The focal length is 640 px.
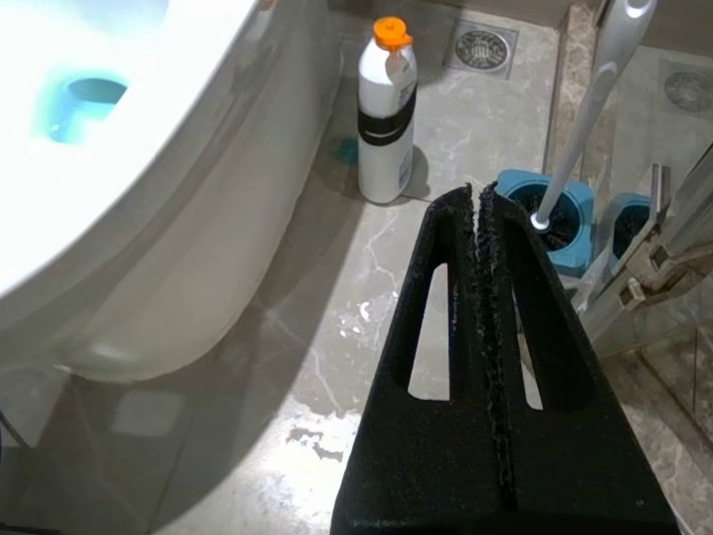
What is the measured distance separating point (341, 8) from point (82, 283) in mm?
677

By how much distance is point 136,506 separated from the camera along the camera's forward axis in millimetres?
646

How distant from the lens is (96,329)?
474 mm

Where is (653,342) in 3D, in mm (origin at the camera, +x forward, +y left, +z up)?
(661, -315, -80)

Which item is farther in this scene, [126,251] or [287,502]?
[287,502]

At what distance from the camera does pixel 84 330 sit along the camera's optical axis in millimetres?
456

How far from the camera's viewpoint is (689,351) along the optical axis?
2.231 ft

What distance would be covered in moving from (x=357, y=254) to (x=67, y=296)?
411 mm

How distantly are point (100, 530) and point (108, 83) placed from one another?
0.423 metres

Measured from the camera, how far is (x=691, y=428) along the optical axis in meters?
0.652

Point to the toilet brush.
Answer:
(604,83)

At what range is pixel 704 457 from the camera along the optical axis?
25.22 inches

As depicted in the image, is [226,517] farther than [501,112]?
No

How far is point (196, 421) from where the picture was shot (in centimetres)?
68.0

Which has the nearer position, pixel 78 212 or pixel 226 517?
pixel 78 212

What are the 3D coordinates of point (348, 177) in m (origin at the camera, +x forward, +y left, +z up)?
(0.804, 0.011, 0.113)

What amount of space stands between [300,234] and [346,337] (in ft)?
0.460

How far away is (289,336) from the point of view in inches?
28.18
